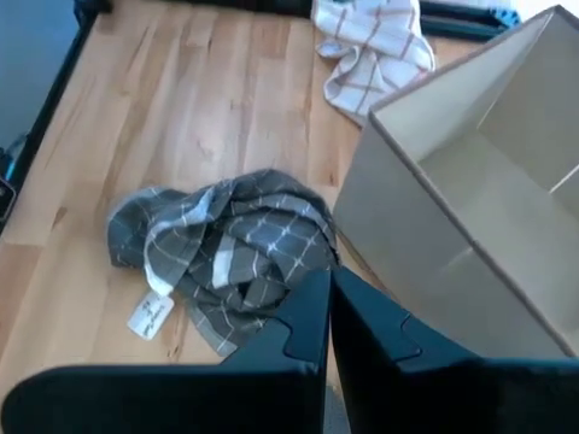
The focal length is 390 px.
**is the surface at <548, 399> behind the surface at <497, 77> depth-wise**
Nope.

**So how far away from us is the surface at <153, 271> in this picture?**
40.9 cm.

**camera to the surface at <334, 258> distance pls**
44.2 cm.

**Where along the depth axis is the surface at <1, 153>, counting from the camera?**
47.4 cm.

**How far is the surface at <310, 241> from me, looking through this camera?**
42.2 cm.

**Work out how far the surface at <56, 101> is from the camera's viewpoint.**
55.7 cm.

